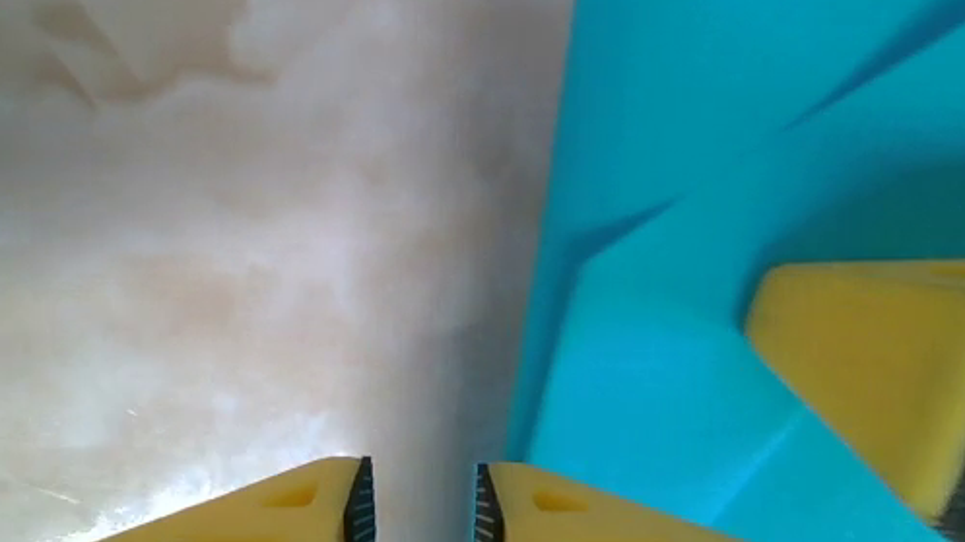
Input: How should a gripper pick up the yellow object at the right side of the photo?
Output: Move right until it is between the fingers, then close gently on its sides.
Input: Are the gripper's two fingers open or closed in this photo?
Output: Open, with a gap
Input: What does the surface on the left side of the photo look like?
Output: Shiny, mottled beige and grey
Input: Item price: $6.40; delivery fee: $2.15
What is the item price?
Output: $6.40
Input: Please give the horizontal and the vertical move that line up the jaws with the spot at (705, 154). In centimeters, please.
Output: 5.0 to the right, 2.2 up
